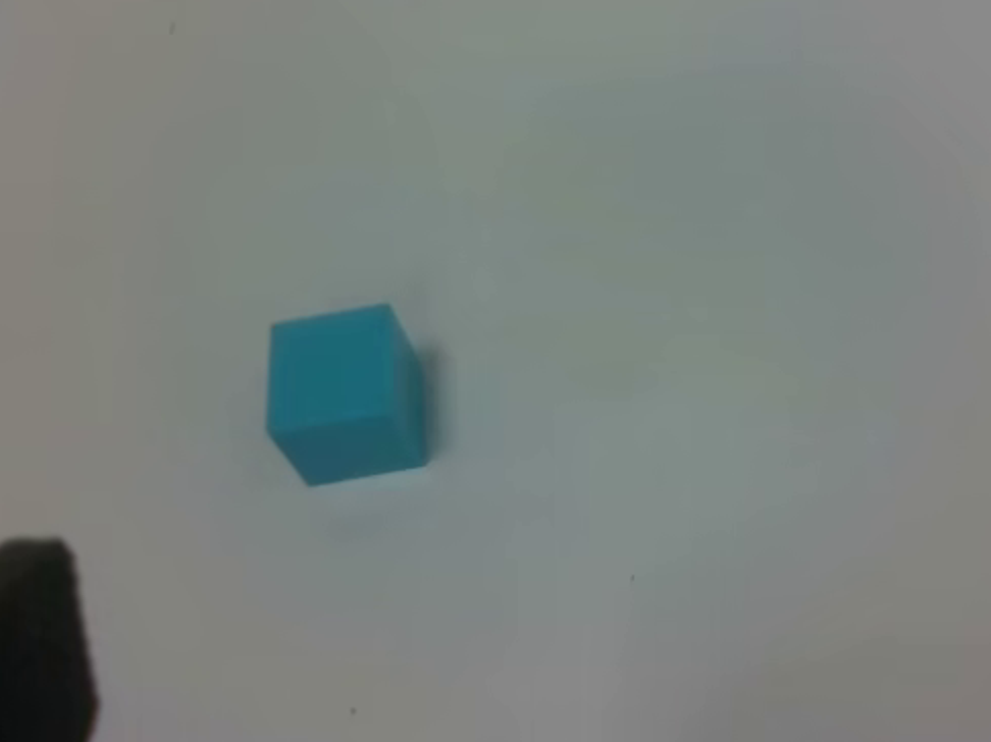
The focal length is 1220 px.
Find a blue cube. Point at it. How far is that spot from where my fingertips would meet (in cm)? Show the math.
Where the fingertips would meet: pixel (547, 586), depth ≈ 12.0 cm
Blue cube: pixel (341, 390), depth ≈ 39.1 cm
Ahead = object depth - fingertip depth = 39.1 - 12.0 = 27.1 cm
Right of the fingertips ≈ -5.5 cm
Down from the fingertips ≈ 0.7 cm
Straight-line distance = √(ahead² + right² + down²) = √(27.1² + (-5.5)² + 0.7²) = 27.7 cm
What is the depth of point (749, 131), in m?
0.482
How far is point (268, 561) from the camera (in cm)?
40.6
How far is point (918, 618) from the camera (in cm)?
36.0
